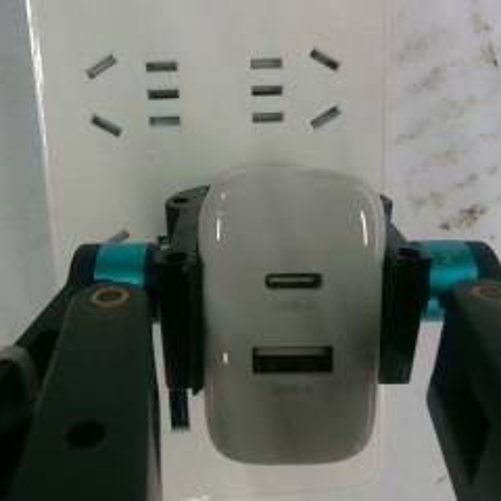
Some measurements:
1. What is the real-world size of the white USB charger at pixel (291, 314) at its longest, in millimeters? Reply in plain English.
Best guess, 57 millimetres.
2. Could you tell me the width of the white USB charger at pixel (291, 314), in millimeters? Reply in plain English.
33 millimetres
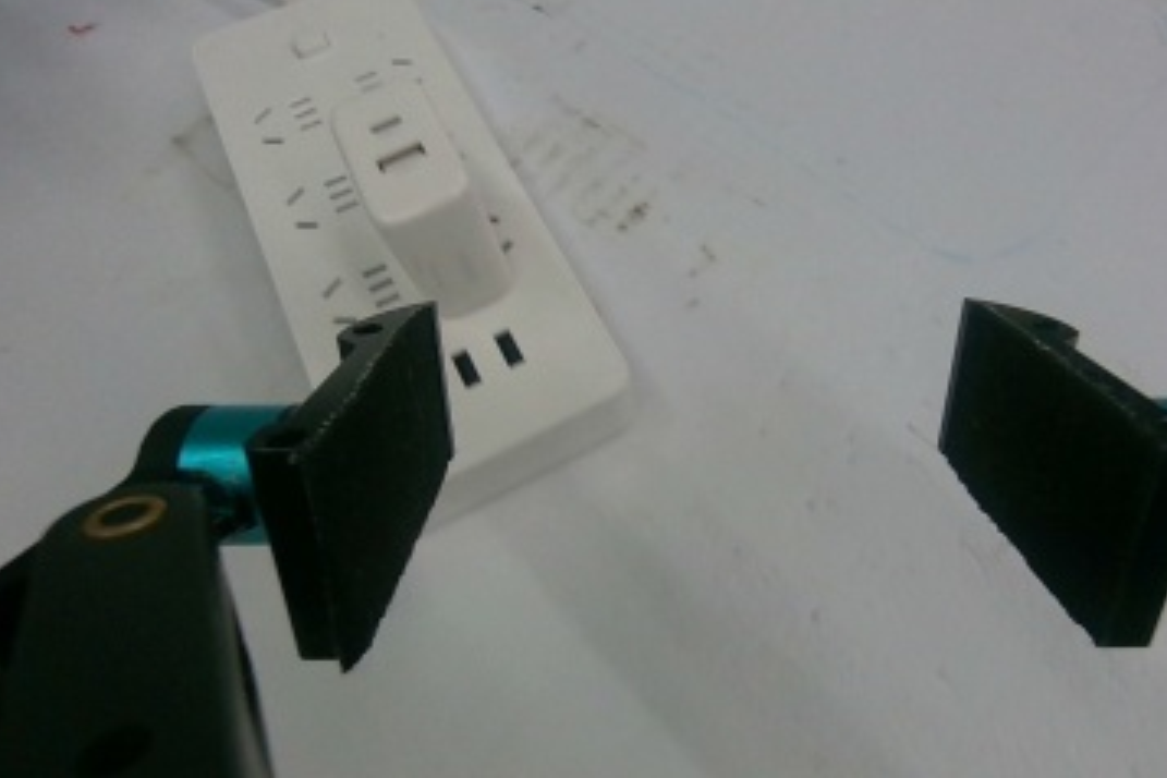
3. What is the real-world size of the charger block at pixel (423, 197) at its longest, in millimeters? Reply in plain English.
Best guess, 65 millimetres.
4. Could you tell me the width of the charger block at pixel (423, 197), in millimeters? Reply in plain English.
25 millimetres
